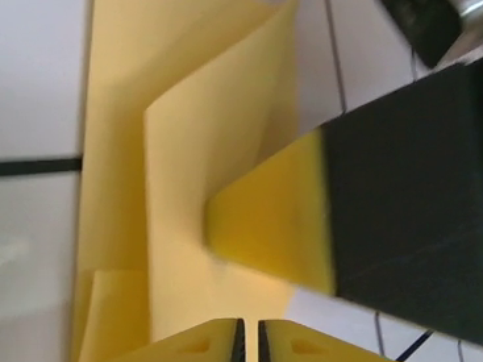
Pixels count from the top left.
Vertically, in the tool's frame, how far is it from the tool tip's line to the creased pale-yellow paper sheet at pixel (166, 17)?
up 4.0cm
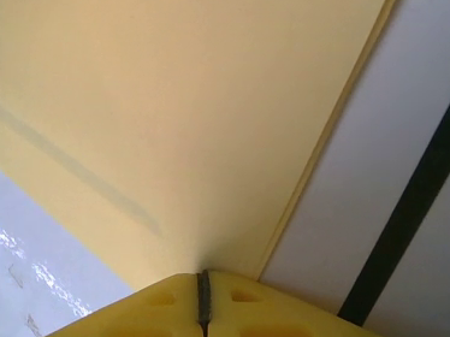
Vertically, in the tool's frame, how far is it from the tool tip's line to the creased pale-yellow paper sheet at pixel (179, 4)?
up 5.5cm
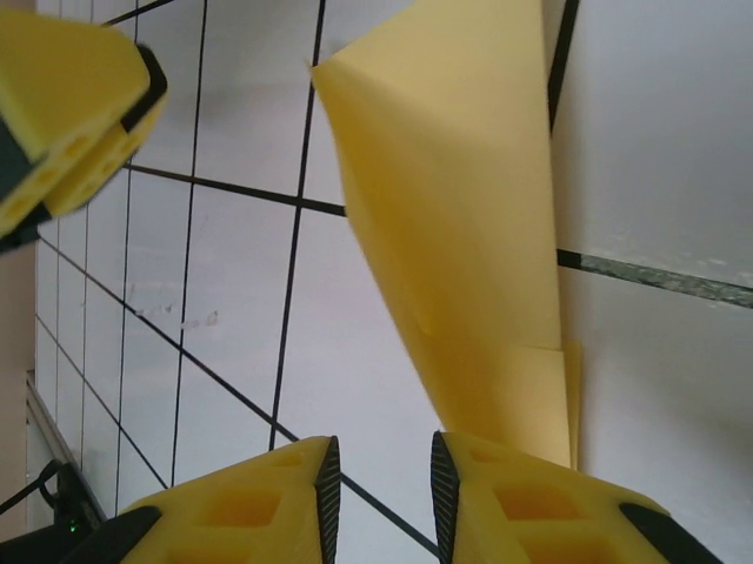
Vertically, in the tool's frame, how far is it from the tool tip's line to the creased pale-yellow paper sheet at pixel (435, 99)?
up 6.1cm
